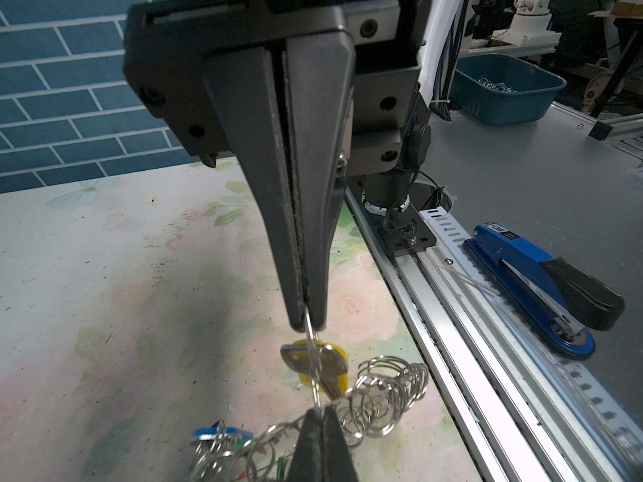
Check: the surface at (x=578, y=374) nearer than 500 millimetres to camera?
yes
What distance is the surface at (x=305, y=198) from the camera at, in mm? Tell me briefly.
The depth of the surface at (x=305, y=198) is 82 millimetres.
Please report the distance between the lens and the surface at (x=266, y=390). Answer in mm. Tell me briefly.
The surface at (x=266, y=390) has a depth from the camera of 240 millimetres.
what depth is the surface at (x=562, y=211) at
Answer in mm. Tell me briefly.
The distance from the camera to the surface at (x=562, y=211) is 402 millimetres.
